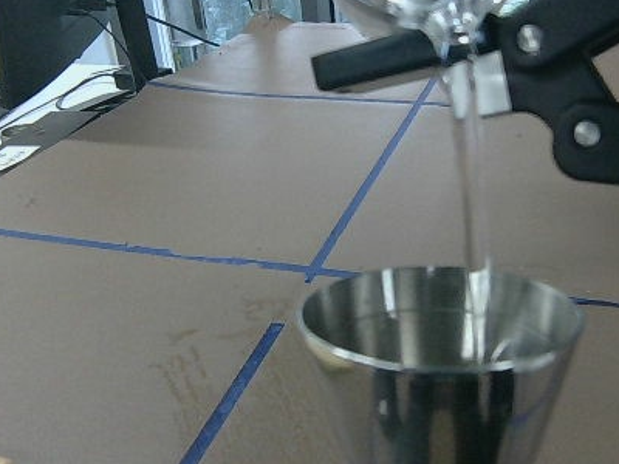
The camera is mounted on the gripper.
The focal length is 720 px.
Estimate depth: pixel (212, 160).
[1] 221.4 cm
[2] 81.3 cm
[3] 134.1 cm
[2] 81.3 cm
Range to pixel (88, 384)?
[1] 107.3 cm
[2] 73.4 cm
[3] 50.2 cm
[3] 50.2 cm
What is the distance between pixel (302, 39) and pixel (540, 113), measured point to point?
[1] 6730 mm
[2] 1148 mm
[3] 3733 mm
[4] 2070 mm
[2] 1148 mm
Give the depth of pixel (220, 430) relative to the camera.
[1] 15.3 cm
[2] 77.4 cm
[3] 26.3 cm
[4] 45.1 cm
[4] 45.1 cm
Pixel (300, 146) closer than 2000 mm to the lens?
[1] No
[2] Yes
[2] Yes
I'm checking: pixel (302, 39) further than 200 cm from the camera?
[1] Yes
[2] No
[2] No
